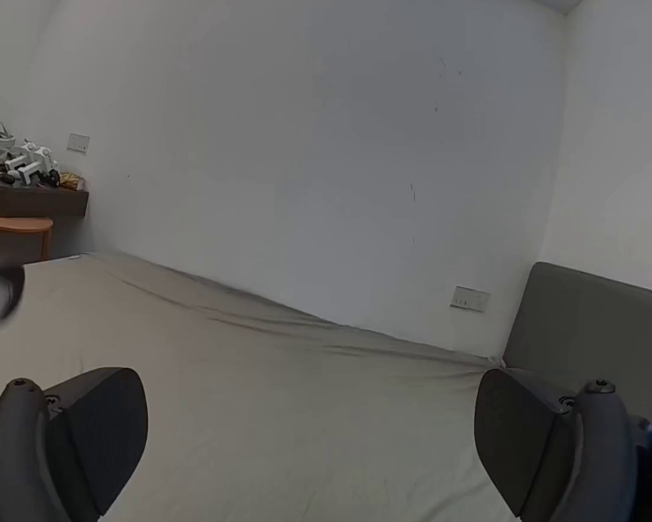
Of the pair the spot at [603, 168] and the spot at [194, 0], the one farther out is the spot at [194, 0].
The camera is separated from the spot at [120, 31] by 139 cm.
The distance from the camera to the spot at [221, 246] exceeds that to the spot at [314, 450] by 85 cm.
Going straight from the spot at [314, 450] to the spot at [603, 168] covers 137 cm.
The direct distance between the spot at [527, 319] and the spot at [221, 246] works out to 142 cm.
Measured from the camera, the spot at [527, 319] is 132 cm away.
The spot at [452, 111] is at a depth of 136 cm.
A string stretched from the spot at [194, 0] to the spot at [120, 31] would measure 49 cm.
